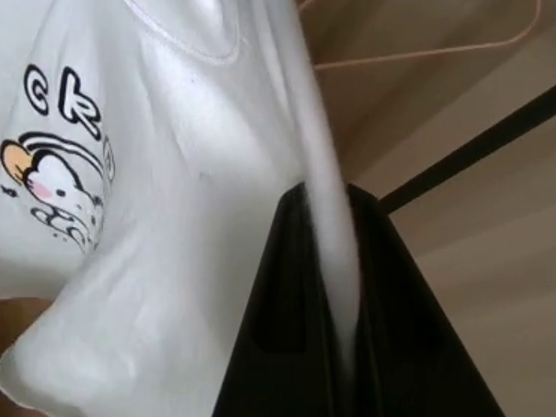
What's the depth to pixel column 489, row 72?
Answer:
753 mm.
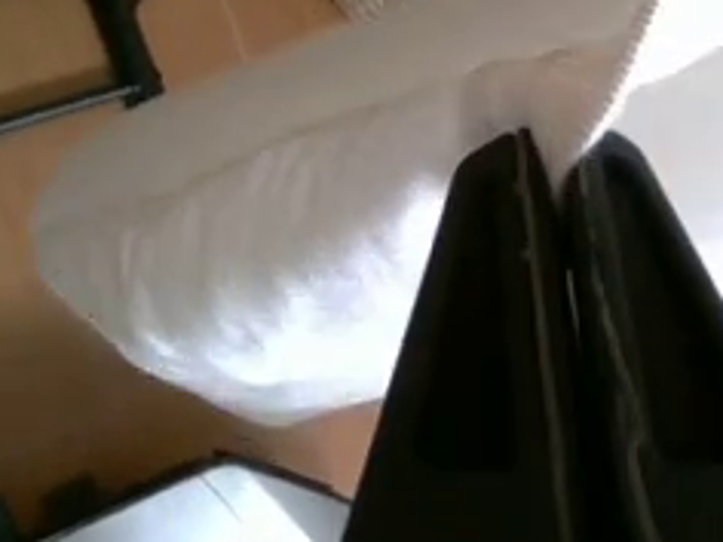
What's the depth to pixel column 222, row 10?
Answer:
1275 mm.
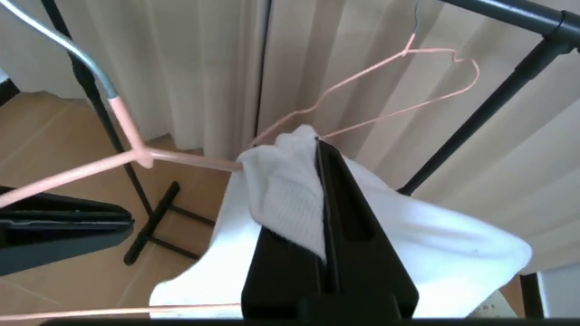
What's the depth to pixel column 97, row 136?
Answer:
1479 mm.
